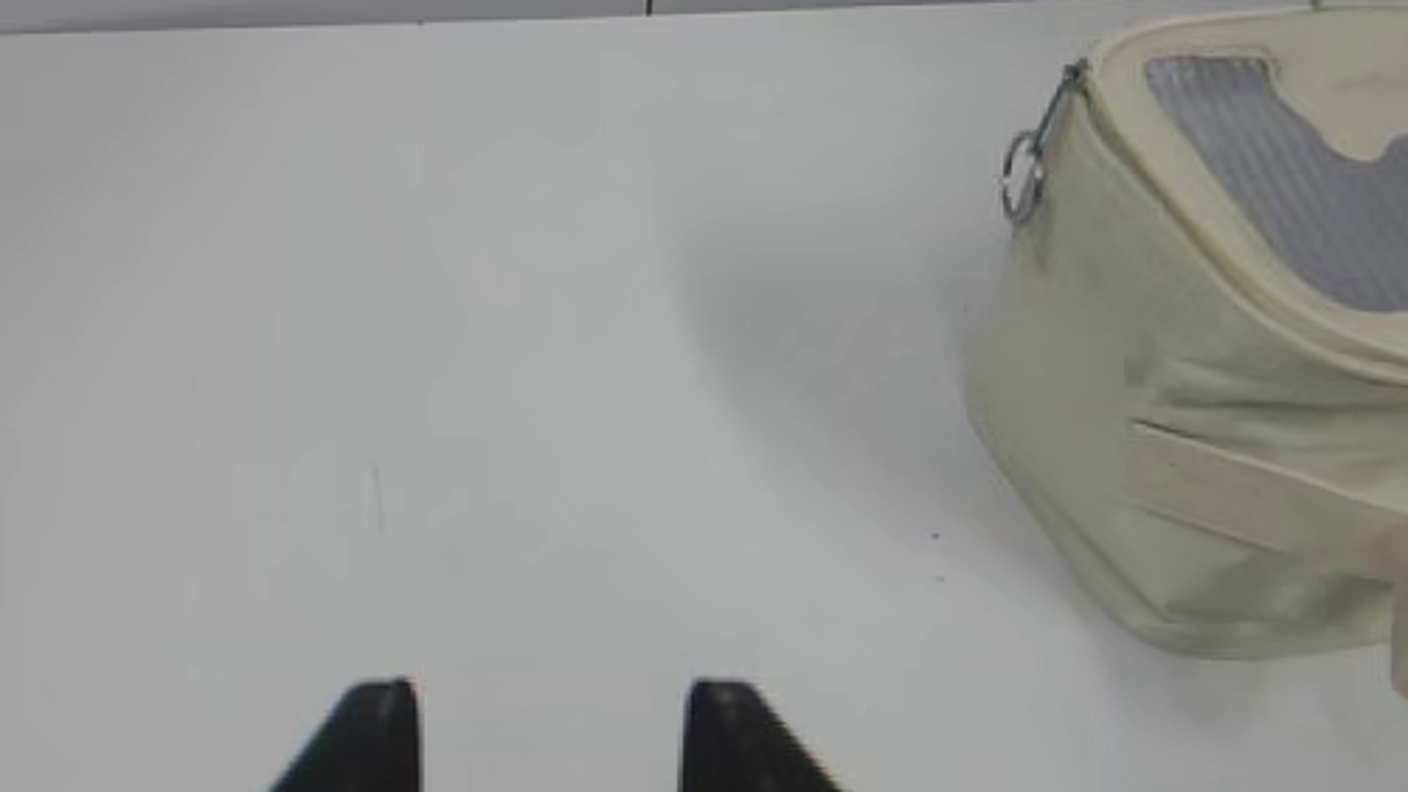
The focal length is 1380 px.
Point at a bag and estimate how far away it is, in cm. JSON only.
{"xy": [1193, 391], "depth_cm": 38.6}
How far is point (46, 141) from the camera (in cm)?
64.2
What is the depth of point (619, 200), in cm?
60.2
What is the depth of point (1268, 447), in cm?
38.6
